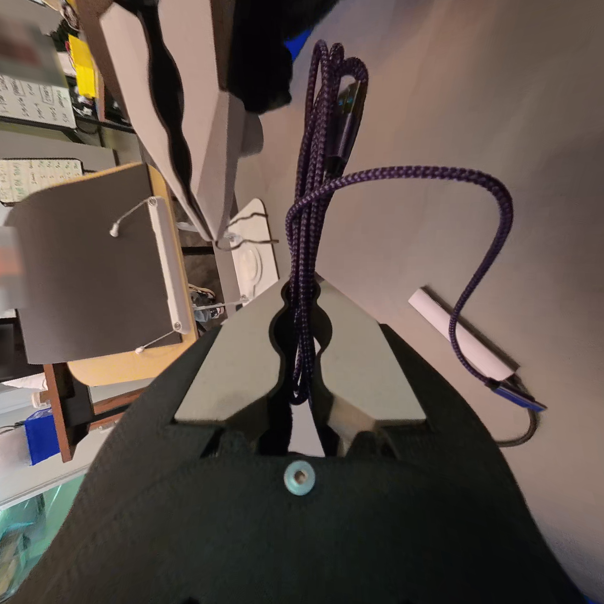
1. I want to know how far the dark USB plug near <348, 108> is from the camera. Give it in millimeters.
105 mm.
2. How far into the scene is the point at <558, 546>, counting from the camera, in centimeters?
Somewhere near 21.0 cm.
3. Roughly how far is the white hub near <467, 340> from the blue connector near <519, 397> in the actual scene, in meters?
Approximately 0.056 m.
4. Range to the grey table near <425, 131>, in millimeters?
237 mm, roughly.
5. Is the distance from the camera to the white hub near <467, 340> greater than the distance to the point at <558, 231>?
yes
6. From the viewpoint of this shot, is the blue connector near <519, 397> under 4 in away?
no
